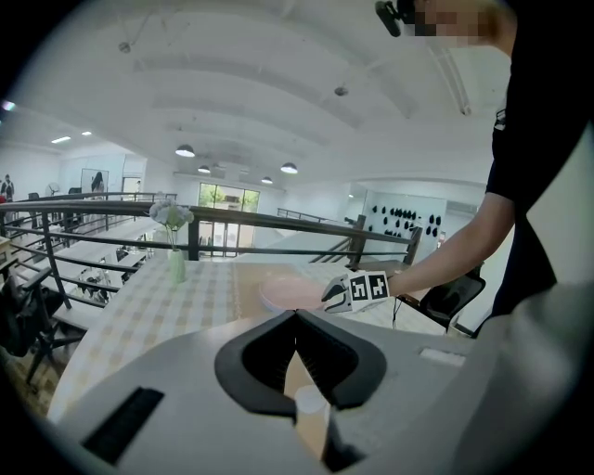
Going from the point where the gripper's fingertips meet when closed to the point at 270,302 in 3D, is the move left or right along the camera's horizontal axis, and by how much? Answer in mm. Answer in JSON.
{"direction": "left", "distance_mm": 90}

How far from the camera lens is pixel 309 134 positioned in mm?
3398

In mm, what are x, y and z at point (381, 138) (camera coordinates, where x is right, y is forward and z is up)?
(1922, 2456, 2274)

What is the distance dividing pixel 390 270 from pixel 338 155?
3589 mm

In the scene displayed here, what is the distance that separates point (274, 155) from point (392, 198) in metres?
4.30

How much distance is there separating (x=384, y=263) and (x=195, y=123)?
204.62 inches

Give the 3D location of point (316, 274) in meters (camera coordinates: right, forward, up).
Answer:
(0.116, 0.794, -0.196)

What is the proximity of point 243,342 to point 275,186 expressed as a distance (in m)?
5.99

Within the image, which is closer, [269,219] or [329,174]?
[269,219]

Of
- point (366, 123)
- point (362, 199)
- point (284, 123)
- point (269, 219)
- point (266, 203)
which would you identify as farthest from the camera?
point (266, 203)

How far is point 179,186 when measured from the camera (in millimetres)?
4633

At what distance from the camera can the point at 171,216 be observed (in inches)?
14.84

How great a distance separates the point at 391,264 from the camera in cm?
141.4

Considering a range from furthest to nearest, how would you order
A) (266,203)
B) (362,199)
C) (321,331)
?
(266,203) → (362,199) → (321,331)

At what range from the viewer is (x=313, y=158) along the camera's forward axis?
436.9cm

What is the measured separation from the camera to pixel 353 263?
4.410 feet

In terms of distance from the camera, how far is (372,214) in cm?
473.7

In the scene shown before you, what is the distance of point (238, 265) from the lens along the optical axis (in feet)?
2.30

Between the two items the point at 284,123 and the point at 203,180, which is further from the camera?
the point at 203,180

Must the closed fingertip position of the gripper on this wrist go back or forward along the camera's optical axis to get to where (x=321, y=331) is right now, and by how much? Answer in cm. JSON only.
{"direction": "back", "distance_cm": 3.7}

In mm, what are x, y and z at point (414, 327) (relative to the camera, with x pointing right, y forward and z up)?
(466, 403, -343)

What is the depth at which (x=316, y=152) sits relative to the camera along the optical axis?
165.88 inches

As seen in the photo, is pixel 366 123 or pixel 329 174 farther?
pixel 329 174

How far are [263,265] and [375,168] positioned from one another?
3.33 meters

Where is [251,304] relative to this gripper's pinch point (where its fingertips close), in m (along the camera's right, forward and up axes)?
(-0.158, 0.337, -0.168)

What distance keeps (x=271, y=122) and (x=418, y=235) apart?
4.23 metres

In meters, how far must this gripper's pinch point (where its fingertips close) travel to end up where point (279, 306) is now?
0.37
